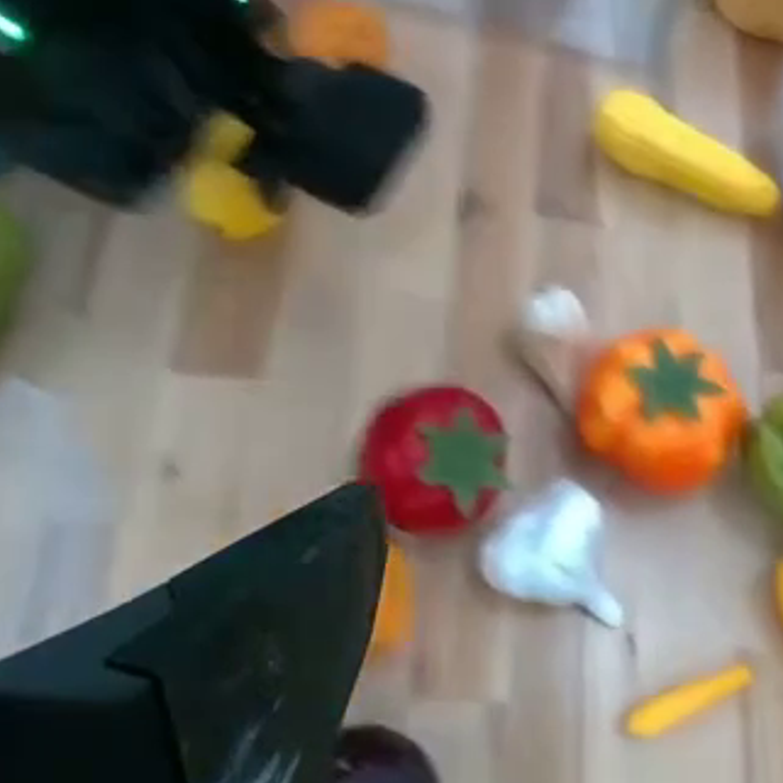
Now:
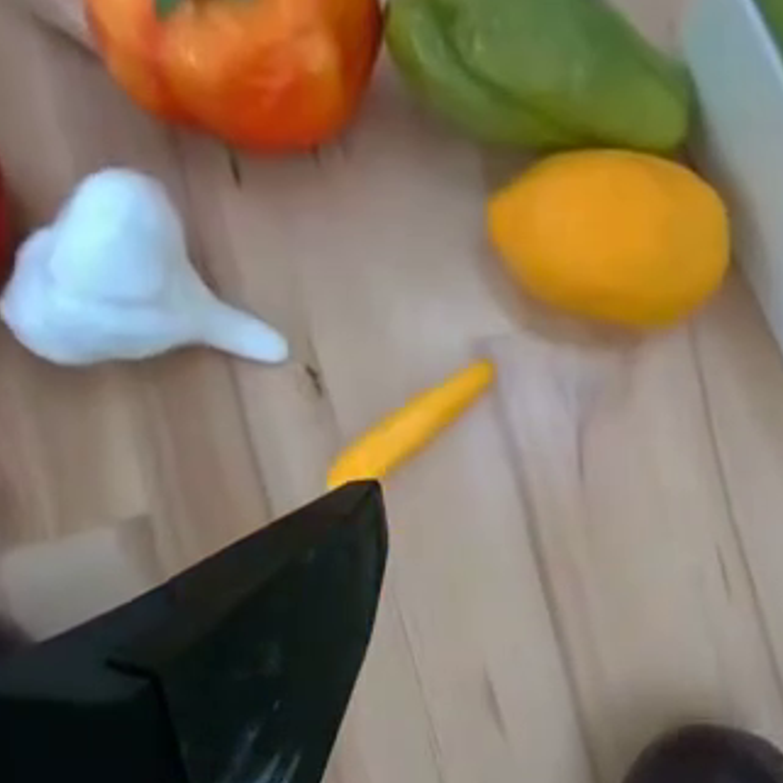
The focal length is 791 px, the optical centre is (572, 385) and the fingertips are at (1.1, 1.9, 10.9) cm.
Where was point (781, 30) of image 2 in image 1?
out of view
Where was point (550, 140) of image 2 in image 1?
out of view
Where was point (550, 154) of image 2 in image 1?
out of view
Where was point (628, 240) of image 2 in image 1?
out of view
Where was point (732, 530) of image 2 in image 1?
out of view
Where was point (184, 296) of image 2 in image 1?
[588, 573]
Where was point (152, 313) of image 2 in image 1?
[573, 580]
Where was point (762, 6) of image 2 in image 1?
out of view
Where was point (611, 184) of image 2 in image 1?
out of view
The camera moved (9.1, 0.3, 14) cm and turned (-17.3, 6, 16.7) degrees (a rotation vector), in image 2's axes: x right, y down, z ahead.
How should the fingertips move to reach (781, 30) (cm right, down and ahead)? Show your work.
Same point in image 1: out of view, so can't triangulate
Depth ≈ 26.0 cm
Right of the camera = (x − centre x) × depth / focal length = (781 − 572) × 26.0 / 791 = 6.9 cm
Down from the camera = (y − centre y) × depth / focal length = (30 − 385) × 26.0 / 791 = -11.7 cm
From the fingertips = (right, down, depth) − fingertips = (6.9, -11.7, 26.0) − (1.1, 1.9, 10.9) = (5.8, -13.6, 15.1) cm
Between the fingers? no
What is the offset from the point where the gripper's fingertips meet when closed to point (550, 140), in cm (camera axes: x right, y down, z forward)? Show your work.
Same point in image 1: out of view, so can't triangulate
Depth ≈ 24.6 cm
Right of the camera = (x − centre x) × depth / focal length = (550 − 572) × 24.6 / 791 = -0.7 cm
Down from the camera = (y − centre y) × depth / focal length = (140 − 385) × 24.6 / 791 = -7.6 cm
From the fingertips = (right, down, depth) − fingertips = (-0.7, -7.6, 24.6) − (1.1, 1.9, 10.9) = (-1.8, -9.5, 13.7) cm
Between the fingers? no
